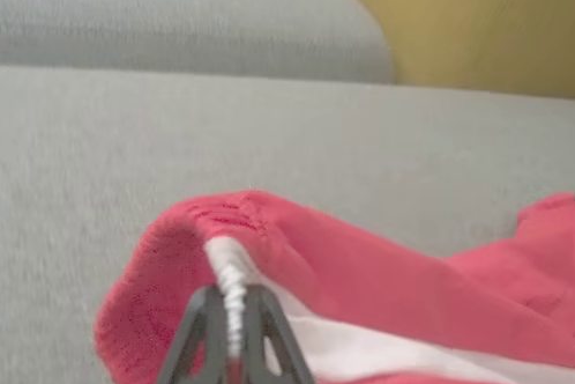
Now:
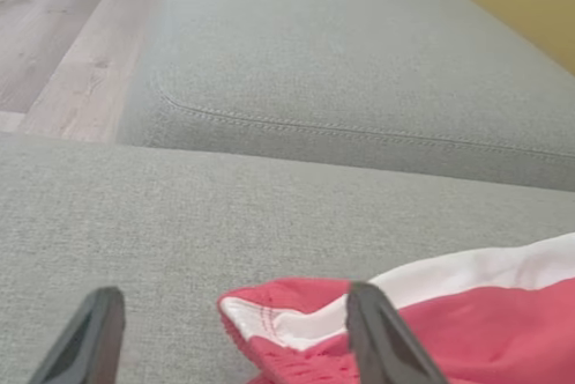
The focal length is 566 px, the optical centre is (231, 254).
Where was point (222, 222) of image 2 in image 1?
out of view
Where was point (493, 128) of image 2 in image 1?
[234, 19]
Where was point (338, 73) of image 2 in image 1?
out of view
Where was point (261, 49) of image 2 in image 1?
out of view
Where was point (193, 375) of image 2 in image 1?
out of view
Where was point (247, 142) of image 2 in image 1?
out of view
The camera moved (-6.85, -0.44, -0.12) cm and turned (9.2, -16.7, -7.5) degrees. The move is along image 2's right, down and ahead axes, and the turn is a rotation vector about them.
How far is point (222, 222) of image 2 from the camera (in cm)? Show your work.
Same point in image 1: out of view, so can't triangulate
Depth ≈ 29.4 cm
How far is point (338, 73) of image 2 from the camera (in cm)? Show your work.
Same point in image 1: out of view, so can't triangulate
Depth ≈ 56.5 cm
